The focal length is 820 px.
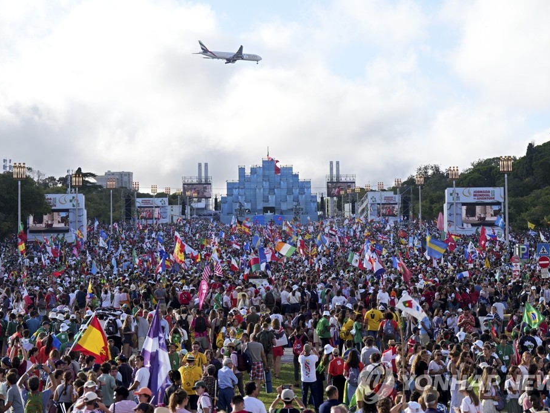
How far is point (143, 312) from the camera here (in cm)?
1698

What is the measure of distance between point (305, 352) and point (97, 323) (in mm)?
3062

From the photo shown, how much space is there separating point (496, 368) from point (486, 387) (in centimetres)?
160

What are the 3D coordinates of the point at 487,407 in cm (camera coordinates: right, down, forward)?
(255, 241, 982)

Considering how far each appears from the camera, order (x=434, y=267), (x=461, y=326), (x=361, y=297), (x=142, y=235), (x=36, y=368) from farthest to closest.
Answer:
(x=142, y=235) > (x=434, y=267) > (x=361, y=297) > (x=461, y=326) > (x=36, y=368)

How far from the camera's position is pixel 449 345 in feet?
42.0

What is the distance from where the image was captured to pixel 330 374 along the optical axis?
11844 millimetres

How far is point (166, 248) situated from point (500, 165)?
67.4ft

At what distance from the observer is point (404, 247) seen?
4579 cm

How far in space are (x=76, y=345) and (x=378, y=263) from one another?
16033 mm

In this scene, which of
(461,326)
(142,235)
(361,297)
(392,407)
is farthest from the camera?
(142,235)

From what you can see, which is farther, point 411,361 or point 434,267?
point 434,267

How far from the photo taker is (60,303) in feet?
72.5

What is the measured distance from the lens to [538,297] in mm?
21486

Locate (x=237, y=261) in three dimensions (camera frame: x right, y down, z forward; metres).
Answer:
(-1.64, 2.42, 35.80)

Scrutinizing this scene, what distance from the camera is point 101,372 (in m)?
10.7

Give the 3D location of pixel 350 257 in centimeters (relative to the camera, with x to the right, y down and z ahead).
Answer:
(298, 203, 3256)

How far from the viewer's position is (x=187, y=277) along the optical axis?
27661 mm

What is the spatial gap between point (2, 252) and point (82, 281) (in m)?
25.3

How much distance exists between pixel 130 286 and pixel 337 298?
23.0 ft

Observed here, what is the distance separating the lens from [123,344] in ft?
52.3

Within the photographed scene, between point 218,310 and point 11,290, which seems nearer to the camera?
point 218,310

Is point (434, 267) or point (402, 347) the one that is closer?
point (402, 347)
